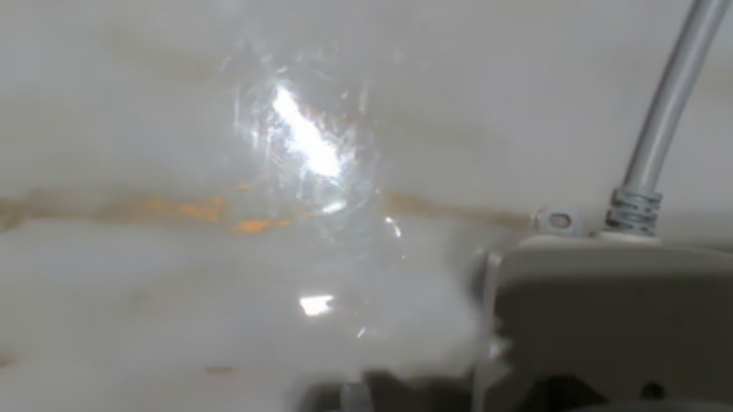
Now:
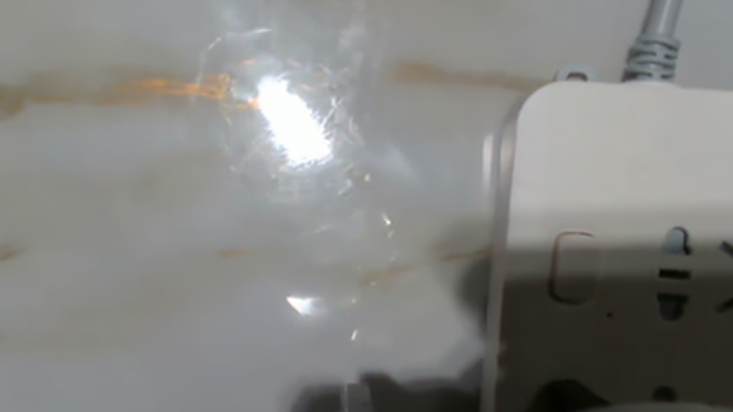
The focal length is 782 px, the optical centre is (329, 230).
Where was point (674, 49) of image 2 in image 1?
[656, 201]
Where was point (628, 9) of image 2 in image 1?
[613, 152]
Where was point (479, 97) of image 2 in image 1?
[466, 230]
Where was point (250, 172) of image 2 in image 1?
[241, 292]
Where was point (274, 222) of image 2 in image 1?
[263, 342]
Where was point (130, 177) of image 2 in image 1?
[124, 293]
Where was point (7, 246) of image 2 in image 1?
[2, 355]
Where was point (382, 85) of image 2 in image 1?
[372, 214]
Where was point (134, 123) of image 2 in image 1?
[130, 241]
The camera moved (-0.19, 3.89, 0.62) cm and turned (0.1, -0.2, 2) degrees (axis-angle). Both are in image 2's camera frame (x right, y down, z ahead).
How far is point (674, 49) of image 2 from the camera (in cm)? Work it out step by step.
Same point in image 1: (656, 201)
Lens distortion: small
Without the rotation = (656, 201) rotated by (-0.1, 0.2, -2) degrees = (658, 191)
Disparity in y = 191 − 49 = 142 px
Pixels from centre = 191 − 230 = -39 px
Depth = (focal length × move down − pixels from centre × move ahead) ÷ disparity = (782 × 3.89 − (-39) × 0.62) ÷ 142 = (3041.98 − (-24.18)) ÷ 142 = 3066.16 ÷ 142 = 21.6 cm
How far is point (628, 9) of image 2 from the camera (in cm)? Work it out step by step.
Same point in image 1: (613, 152)
Lens distortion: small
Without the rotation = (613, 152) rotated by (-0.1, 0.2, -2) degrees = (613, 143)
Disparity in y = 143 − 9 = 134 px
Pixels from centre = 143 − 230 = -87 px
Depth = (focal length × move down − pixels from centre × move ahead) ÷ disparity = (782 × 3.89 − (-87) × 0.62) ÷ 134 = (3041.98 − (-53.94)) ÷ 134 = 3095.92 ÷ 134 = 23.1 cm
